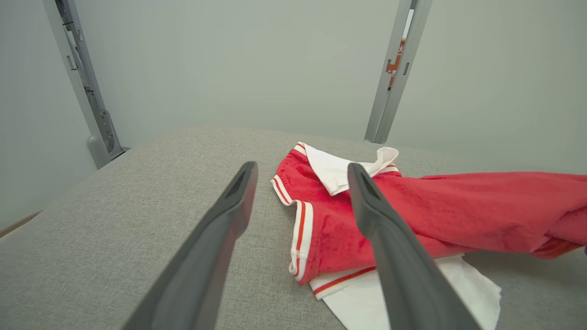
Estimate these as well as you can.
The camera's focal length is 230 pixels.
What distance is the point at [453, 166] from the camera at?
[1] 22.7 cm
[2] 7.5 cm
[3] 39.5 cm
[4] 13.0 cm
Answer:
[3]
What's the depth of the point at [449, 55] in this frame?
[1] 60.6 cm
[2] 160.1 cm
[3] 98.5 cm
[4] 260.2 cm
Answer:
[1]
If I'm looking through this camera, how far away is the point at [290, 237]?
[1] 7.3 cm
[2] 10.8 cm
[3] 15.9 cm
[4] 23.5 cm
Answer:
[4]
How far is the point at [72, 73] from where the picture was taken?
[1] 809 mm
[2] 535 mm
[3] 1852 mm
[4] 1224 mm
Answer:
[2]
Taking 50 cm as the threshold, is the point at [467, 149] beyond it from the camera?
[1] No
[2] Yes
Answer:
[2]
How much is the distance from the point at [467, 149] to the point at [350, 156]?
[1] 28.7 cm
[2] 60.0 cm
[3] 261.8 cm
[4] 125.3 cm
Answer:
[2]
